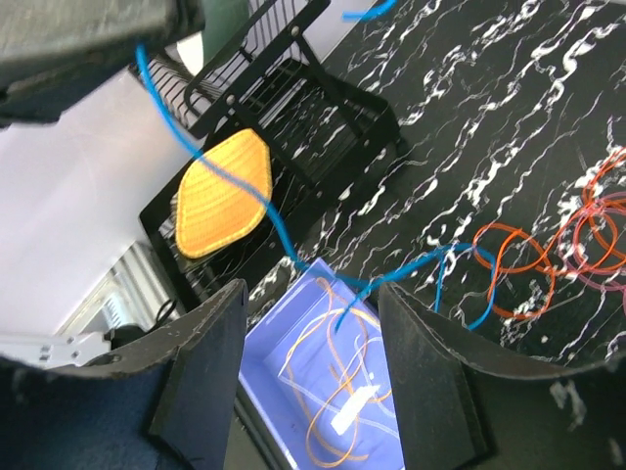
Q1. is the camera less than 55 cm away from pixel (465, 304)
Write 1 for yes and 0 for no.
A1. 1

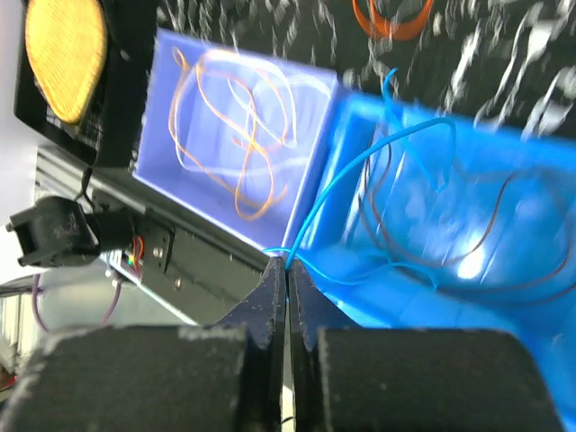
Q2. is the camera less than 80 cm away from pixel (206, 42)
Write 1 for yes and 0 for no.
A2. 1

